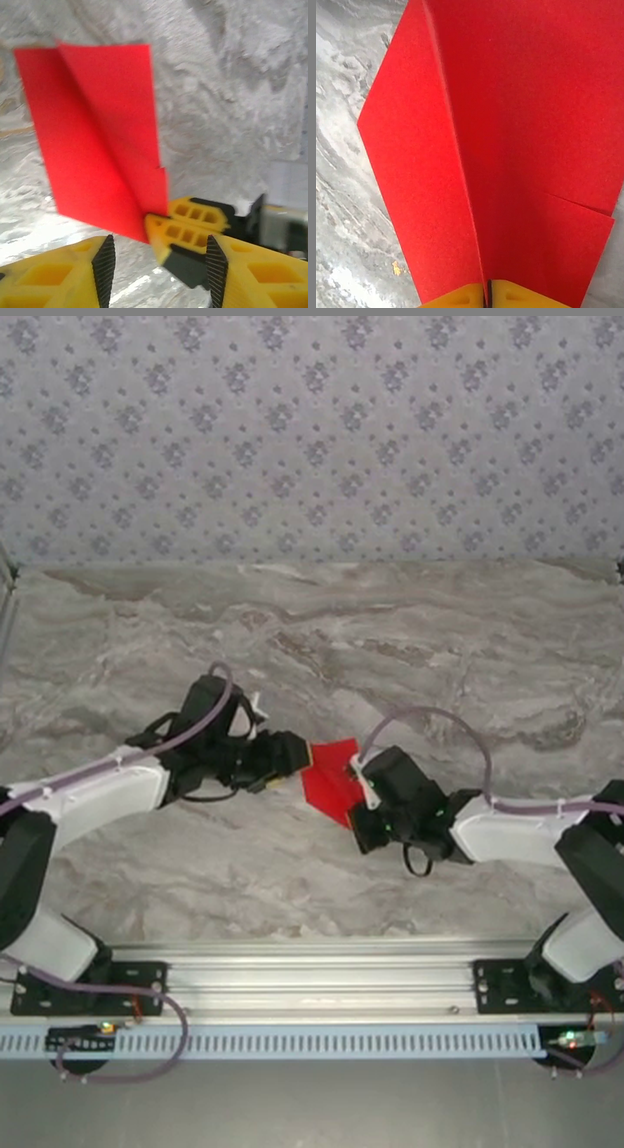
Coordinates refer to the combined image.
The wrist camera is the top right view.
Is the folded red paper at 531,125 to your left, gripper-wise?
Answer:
No
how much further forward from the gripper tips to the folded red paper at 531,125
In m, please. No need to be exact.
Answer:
0.03 m
